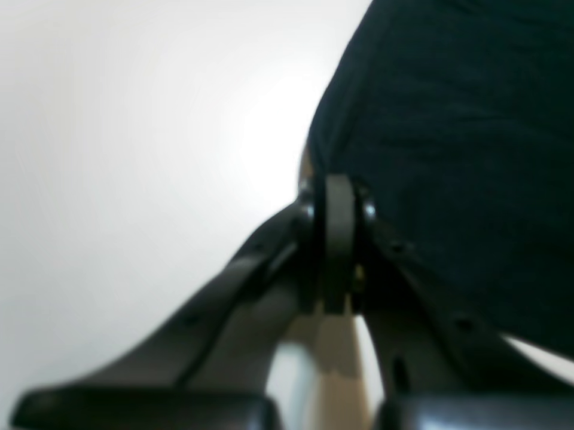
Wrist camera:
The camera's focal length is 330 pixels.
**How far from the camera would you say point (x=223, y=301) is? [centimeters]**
6.8cm.

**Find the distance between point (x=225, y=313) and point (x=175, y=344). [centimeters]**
About 1.0cm.

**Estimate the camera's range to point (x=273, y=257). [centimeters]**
Its depth is about 8.2cm.

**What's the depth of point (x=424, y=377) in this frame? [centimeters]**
The depth is 6.2cm.

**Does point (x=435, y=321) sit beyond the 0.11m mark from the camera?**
No.

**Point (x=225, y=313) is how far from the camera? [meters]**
0.065m.

